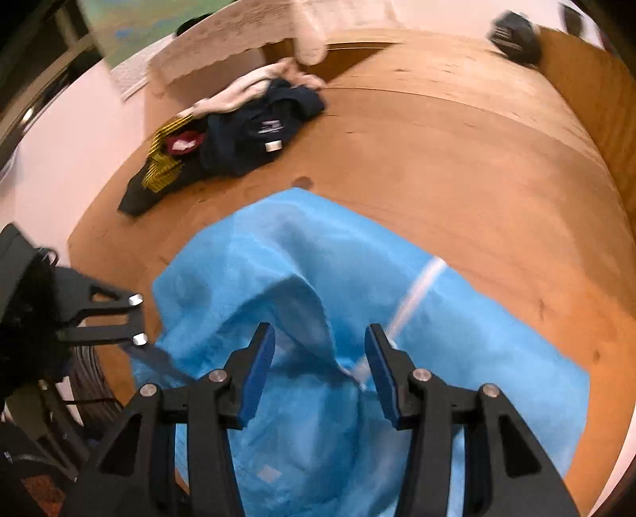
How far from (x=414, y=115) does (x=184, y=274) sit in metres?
0.398

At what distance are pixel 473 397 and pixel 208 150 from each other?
1.331ft

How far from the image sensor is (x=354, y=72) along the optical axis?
48.9 centimetres

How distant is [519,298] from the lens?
161mm

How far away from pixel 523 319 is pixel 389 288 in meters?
0.135

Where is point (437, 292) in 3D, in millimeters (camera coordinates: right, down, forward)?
(74, 18, 139)

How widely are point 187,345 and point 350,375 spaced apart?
0.125 meters

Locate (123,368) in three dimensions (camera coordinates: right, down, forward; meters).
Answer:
(-0.251, 0.134, 0.218)

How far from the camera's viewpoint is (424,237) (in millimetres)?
215

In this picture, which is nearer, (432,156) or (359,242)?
(359,242)

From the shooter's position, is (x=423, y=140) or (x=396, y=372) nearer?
(x=396, y=372)

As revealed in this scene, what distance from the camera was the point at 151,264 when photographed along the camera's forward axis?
0.296 metres

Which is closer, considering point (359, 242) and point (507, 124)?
point (359, 242)

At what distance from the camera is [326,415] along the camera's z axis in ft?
0.463

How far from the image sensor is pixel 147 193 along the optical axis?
14.69 inches

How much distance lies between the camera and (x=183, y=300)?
0.623 ft

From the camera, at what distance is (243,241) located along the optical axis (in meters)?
0.191

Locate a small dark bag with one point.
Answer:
(514, 35)
